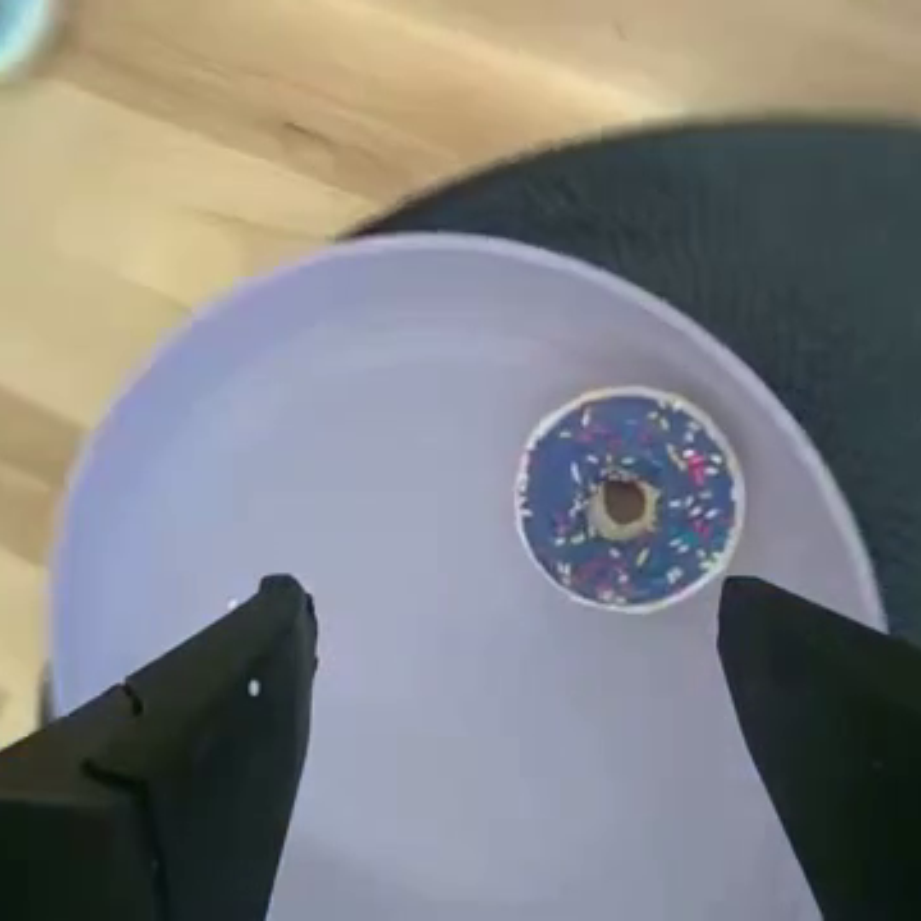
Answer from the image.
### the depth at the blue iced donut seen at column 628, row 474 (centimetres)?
17.4 centimetres

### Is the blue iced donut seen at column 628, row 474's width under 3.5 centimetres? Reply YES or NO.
NO

